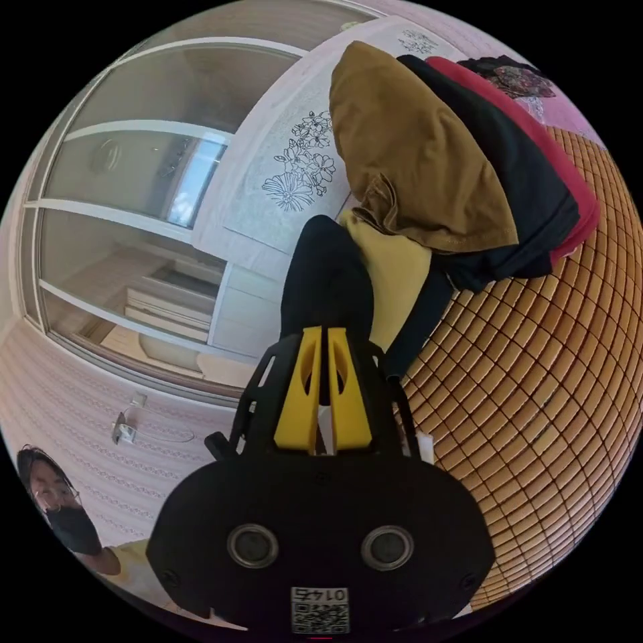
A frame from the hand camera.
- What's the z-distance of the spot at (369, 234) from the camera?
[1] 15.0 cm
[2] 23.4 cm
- [2]
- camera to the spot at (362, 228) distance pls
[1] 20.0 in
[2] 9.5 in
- [2]
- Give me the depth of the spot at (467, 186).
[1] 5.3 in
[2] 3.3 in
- [1]
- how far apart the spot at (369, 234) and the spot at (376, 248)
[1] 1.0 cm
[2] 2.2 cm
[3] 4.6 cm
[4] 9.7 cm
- [2]
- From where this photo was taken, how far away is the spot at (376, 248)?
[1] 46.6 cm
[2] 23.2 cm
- [2]
